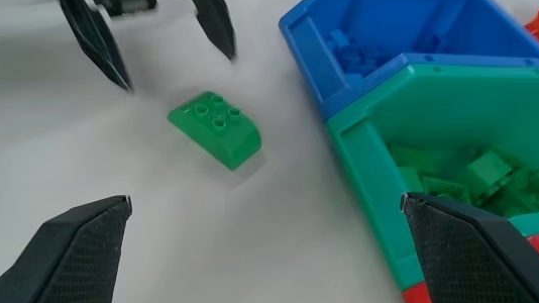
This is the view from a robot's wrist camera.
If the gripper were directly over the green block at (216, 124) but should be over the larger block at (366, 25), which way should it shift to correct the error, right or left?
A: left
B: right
B
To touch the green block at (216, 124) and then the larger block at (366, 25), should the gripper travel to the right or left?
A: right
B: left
A
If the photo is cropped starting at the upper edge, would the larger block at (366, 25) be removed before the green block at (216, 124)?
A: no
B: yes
B
